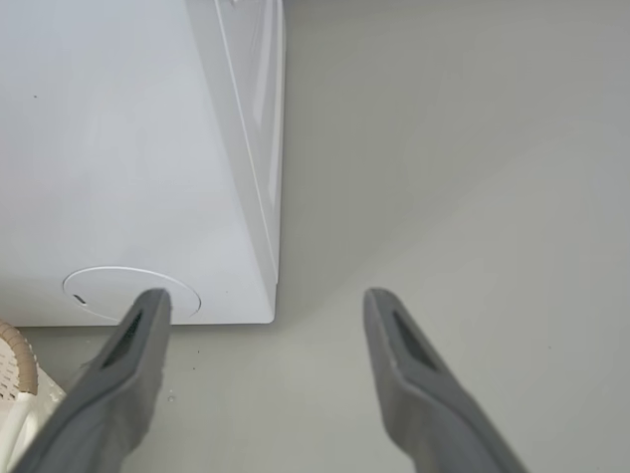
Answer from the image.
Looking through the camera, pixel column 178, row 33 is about 206 millimetres away.
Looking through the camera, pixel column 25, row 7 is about 190 millimetres away.
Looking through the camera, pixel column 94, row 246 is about 334 millimetres away.
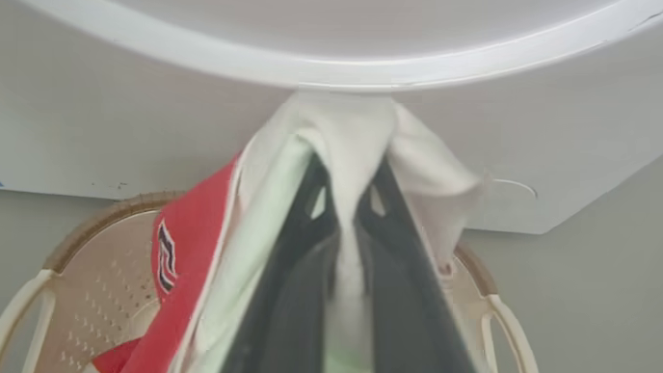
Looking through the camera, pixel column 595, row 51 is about 266 millimetres away.
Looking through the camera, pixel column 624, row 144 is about 358 millimetres away.
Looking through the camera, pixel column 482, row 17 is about 273 millimetres away.
